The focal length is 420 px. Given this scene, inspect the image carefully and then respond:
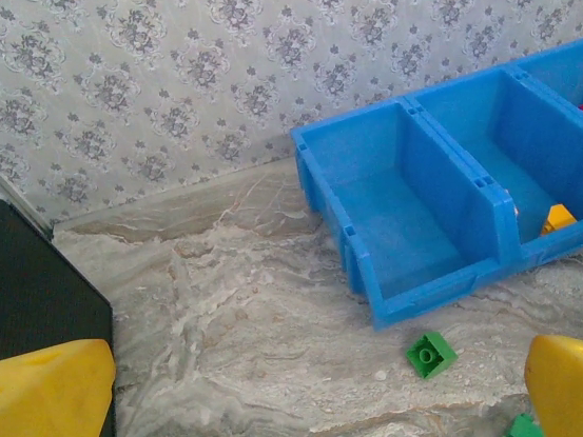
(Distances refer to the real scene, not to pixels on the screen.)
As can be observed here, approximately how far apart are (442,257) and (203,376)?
11.72 inches

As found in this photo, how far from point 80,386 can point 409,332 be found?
1.307ft

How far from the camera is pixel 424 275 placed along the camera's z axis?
472mm

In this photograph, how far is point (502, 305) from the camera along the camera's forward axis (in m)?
0.438

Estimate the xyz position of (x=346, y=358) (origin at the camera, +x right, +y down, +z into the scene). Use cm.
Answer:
(5.7, 14.5, 43.0)

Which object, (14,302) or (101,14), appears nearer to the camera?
(14,302)

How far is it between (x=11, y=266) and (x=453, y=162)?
16.26 inches

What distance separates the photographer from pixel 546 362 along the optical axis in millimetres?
84

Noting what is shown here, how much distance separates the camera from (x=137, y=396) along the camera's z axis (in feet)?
1.436

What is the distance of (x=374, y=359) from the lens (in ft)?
1.392

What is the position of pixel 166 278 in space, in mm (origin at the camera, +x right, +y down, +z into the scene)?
(-157, 75, 529)

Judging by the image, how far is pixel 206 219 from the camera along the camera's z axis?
58.4 cm

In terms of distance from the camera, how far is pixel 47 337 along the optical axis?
34.6cm

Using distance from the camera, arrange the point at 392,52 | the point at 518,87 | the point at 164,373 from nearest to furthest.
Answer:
the point at 164,373 < the point at 518,87 < the point at 392,52

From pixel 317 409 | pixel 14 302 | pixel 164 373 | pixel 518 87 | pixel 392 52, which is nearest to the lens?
pixel 14 302

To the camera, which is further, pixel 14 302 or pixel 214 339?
pixel 214 339

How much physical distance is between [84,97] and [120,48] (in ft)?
0.264

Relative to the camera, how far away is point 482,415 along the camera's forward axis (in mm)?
376

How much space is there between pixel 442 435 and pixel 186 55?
1.632 feet

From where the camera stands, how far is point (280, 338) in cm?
45.4

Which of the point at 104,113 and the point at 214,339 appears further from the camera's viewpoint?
the point at 104,113

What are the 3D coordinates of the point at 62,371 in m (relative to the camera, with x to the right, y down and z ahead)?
(-0.043, 0.029, 0.080)

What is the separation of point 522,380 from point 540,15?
524mm
